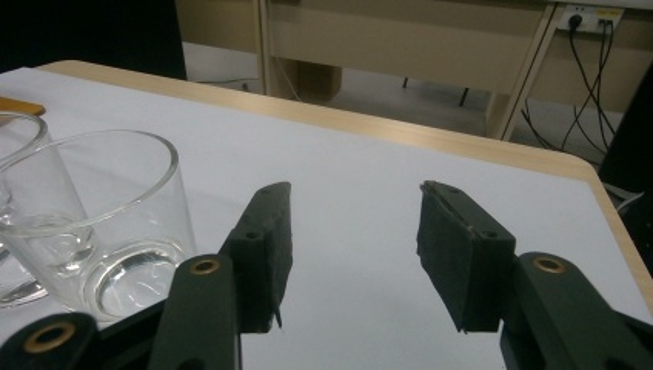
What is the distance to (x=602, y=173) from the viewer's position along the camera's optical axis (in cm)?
118.2

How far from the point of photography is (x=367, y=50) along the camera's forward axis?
151.0 cm

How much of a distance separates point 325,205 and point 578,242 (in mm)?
183

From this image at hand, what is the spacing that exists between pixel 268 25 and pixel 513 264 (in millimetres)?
1750

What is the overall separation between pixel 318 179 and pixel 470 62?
4.482ft

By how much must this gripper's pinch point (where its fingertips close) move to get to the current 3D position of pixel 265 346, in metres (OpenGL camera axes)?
(-0.040, -0.075, -0.056)

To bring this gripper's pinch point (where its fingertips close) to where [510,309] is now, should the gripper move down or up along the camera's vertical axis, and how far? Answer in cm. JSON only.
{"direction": "down", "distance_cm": 2.0}

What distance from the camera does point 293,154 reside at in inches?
12.37

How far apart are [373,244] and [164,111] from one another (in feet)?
0.96

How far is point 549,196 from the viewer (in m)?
0.28

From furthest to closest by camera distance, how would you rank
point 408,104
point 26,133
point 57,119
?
point 408,104 → point 57,119 → point 26,133

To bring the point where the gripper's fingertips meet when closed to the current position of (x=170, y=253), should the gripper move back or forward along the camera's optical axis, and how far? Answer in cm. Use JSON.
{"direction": "forward", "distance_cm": 4.2}

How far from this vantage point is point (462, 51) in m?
1.38

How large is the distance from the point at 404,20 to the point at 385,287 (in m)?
1.42

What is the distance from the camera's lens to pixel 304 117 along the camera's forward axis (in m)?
0.42

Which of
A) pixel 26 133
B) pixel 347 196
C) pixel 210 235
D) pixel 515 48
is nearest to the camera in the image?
pixel 26 133

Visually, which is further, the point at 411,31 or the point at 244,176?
the point at 411,31

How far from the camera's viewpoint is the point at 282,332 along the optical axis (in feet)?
0.57

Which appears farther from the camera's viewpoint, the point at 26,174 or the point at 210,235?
the point at 210,235

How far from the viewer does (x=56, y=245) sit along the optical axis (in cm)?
11.6

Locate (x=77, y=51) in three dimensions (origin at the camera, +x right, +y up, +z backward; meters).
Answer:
(-0.874, 0.470, -1.166)

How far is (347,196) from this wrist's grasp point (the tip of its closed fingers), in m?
0.16

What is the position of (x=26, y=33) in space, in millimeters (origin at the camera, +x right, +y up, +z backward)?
(-937, 477, -1042)

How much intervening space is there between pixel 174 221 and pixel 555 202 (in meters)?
0.28

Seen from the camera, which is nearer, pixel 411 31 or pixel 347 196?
pixel 347 196

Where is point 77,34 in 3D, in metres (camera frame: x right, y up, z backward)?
(-0.857, 0.520, -1.145)

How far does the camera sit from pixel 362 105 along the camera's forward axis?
206.8 cm
